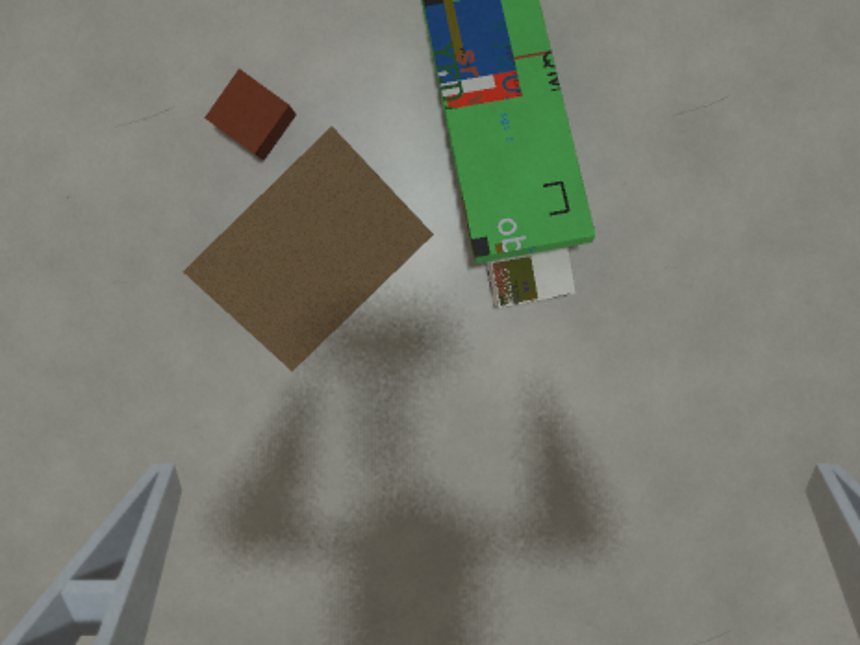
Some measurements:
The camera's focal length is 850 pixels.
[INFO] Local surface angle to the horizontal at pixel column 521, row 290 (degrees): 0 deg
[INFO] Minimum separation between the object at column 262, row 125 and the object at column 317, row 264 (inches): 0.6 in
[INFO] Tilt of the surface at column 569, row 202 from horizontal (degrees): 17 deg
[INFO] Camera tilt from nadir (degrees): 5 deg
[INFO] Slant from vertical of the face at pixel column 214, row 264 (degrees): 75 deg
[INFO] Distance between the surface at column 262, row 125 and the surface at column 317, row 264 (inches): 3.3 in
